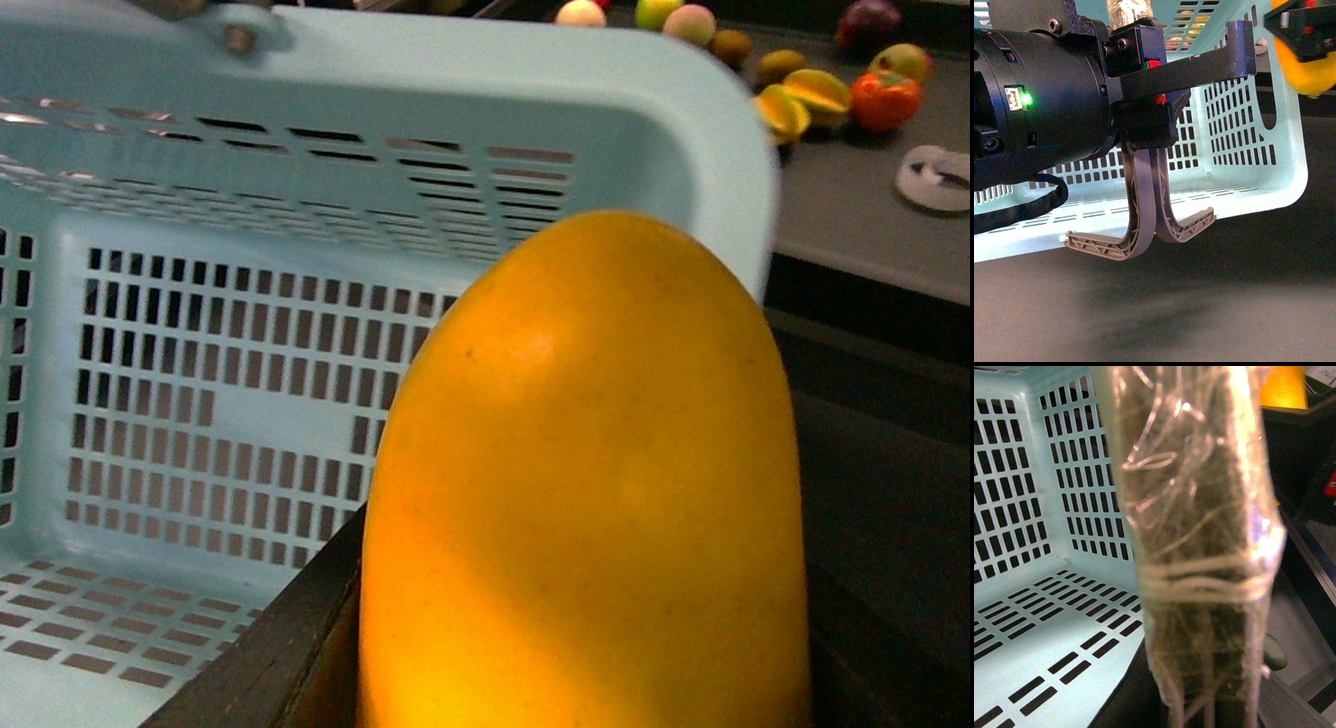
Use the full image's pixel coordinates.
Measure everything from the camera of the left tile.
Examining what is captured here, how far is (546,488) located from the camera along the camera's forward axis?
0.06 m

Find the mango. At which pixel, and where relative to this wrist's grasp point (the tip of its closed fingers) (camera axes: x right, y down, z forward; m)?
[590, 485], offset (0.003, -0.011, -0.039)

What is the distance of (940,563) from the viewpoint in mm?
461

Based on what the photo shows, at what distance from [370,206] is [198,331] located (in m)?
0.17

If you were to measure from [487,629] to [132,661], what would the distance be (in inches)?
10.93

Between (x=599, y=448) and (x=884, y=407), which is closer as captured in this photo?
(x=599, y=448)

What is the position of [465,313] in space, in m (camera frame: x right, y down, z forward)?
(-0.002, -0.007, 0.072)

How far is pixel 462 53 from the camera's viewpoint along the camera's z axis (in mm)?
143

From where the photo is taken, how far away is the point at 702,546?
0.06 metres

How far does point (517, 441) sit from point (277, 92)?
5.33 inches

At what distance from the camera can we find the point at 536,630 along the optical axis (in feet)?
0.20

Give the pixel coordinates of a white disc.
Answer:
[933,174]

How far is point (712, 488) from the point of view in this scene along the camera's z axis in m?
0.06

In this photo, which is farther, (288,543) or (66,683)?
(288,543)

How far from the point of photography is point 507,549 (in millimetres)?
62

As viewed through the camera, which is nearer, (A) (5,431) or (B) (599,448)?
(B) (599,448)

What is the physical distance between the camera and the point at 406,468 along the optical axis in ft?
0.22

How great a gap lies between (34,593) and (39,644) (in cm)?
5.0

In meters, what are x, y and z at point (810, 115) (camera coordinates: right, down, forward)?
(0.449, -0.355, 0.830)
